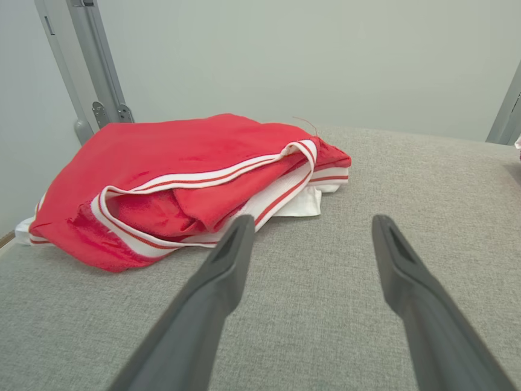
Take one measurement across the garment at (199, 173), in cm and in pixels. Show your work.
Physical size ≈ 25.8 cm
Endpoints: (20, 226), (319, 138)
Size in pixels = √((319 - 20)² + (226 - 138)²) = 312 px
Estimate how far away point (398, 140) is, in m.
0.407
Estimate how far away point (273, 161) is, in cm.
23.3
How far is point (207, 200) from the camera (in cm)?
22.1
